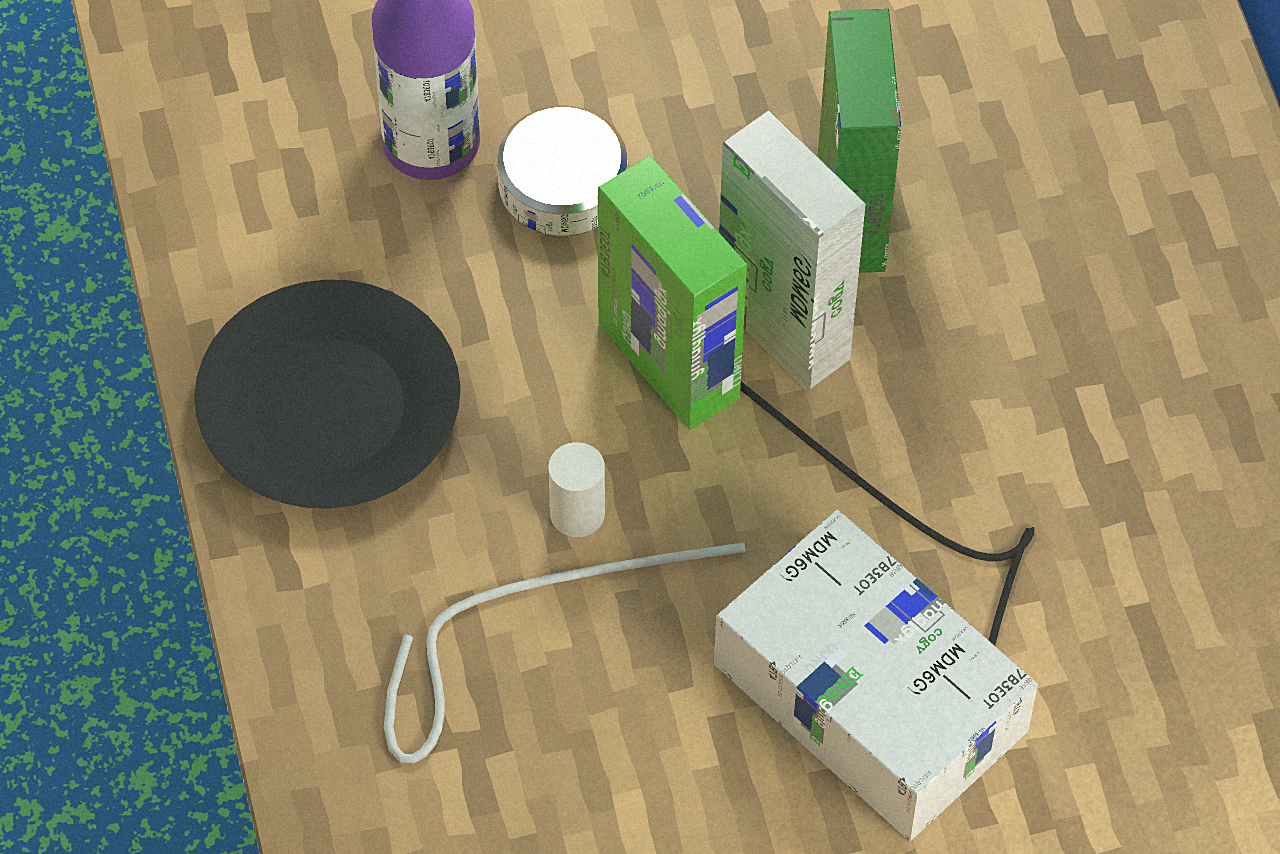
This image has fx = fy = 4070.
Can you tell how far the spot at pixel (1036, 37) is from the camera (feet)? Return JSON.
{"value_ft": 9.0}
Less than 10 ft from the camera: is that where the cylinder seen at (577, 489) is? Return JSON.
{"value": true}
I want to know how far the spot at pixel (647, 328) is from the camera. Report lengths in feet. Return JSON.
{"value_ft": 8.4}
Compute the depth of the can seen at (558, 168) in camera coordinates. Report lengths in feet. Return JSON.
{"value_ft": 8.7}
